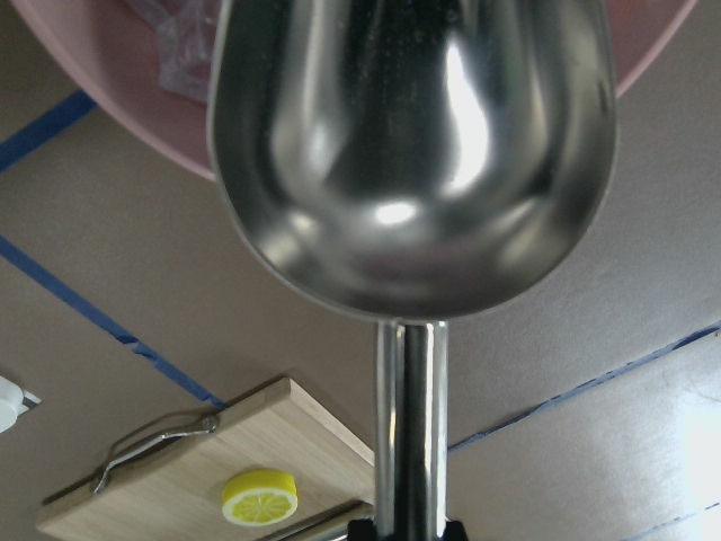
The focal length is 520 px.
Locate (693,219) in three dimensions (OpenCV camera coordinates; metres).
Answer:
(0.223, -0.033, 0.350)

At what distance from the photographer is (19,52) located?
216 millimetres

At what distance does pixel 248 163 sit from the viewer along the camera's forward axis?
11.8 cm

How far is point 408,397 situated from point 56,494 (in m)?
0.417

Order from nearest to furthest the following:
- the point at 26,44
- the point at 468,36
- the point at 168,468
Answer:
the point at 468,36
the point at 26,44
the point at 168,468

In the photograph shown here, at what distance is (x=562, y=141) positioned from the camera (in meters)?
0.116

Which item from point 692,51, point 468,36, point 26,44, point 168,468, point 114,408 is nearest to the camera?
point 468,36

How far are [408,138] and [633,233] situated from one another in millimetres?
290

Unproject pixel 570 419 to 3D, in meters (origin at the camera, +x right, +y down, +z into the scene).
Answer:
(0.193, 0.140, 0.481)

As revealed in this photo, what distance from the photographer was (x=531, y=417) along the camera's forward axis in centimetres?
46.6

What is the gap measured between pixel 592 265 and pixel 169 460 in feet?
1.096

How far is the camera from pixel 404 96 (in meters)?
0.114

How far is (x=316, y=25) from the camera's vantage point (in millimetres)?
114

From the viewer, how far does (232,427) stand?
0.370 metres

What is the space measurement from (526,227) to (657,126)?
23.5 cm

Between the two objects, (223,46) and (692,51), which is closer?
(223,46)

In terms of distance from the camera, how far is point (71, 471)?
0.394m

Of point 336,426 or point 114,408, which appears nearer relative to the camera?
point 114,408

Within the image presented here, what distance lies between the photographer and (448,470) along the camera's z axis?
1.631 ft

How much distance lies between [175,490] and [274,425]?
105 millimetres

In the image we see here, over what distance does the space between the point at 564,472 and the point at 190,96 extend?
20.97 inches

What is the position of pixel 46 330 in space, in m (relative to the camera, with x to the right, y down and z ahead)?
(-0.187, 0.037, 0.308)

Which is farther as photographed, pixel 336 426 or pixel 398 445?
pixel 336 426
